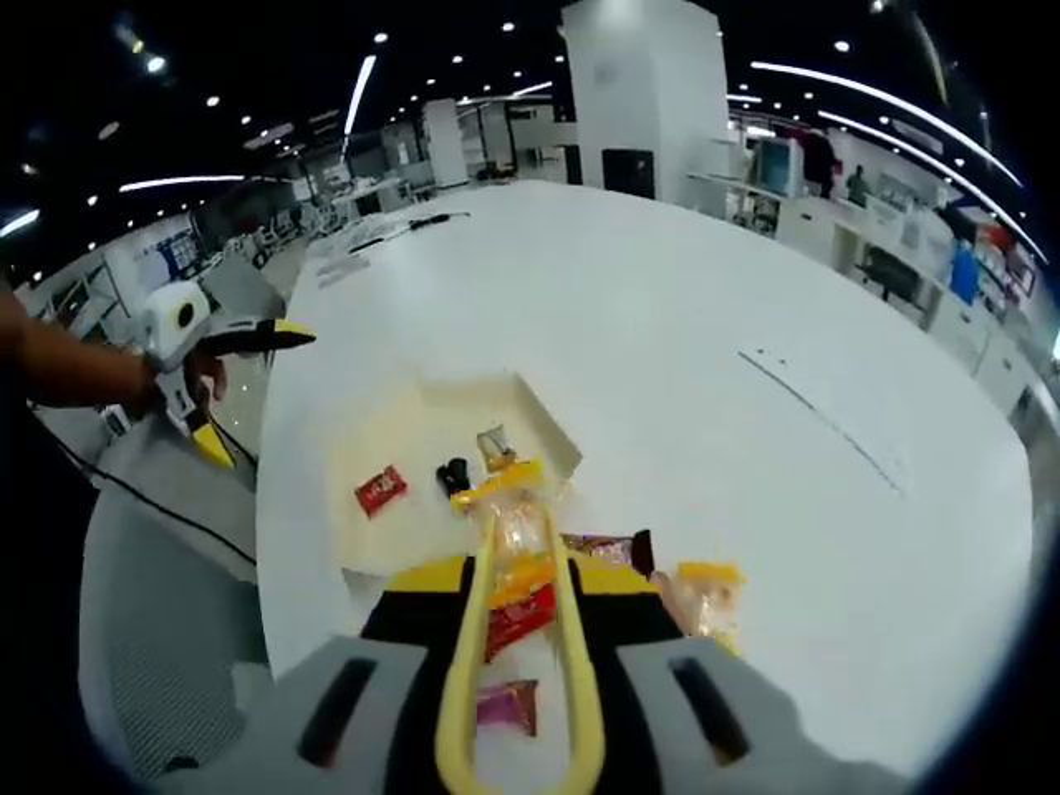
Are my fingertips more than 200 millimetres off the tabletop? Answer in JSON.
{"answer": false}

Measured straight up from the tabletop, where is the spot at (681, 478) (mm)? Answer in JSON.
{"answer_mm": 0}

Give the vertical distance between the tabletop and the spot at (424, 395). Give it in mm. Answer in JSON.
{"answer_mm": 19}

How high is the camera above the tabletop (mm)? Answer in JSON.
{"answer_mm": 238}

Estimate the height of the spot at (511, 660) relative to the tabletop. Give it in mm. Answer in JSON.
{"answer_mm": 0}

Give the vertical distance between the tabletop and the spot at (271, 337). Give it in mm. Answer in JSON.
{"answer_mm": 119}

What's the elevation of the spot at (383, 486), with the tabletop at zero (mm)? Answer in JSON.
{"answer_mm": 17}

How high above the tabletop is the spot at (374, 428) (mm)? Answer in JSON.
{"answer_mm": 23}

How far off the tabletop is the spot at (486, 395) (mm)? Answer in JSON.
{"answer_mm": 16}

